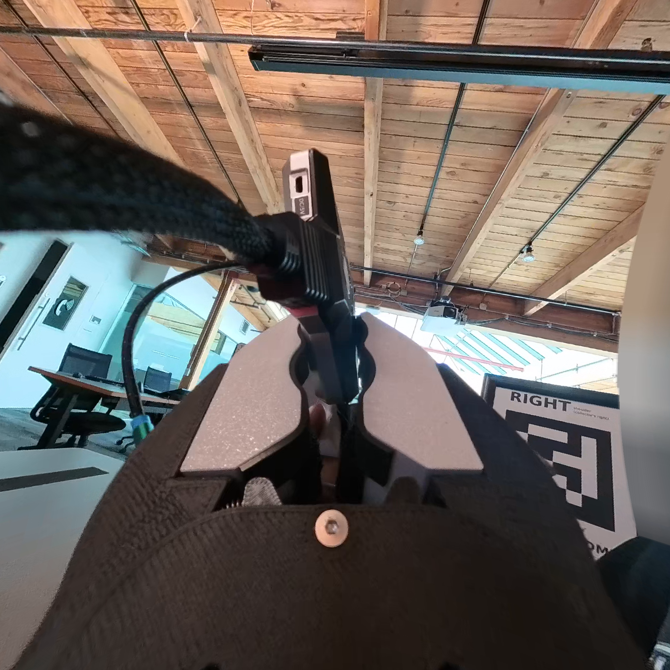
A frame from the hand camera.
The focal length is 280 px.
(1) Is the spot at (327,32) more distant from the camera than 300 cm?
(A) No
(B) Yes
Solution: (A) No
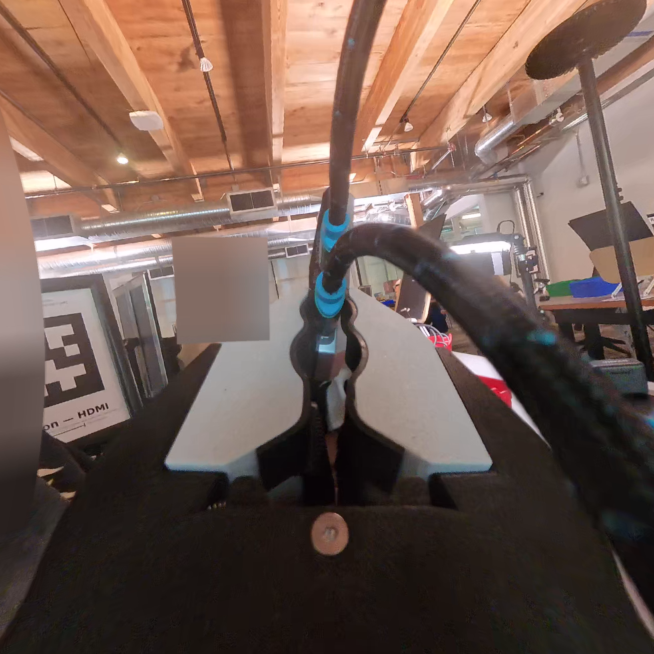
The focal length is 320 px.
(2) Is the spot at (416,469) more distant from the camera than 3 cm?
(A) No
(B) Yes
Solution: (B) Yes
